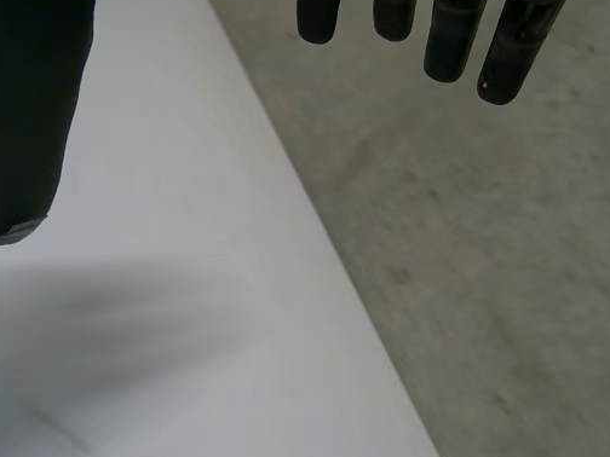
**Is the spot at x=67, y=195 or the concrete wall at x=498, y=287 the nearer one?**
the spot at x=67, y=195

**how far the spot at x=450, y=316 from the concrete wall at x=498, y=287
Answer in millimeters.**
approx. 74 millimetres

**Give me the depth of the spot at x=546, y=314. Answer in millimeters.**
approx. 605 millimetres

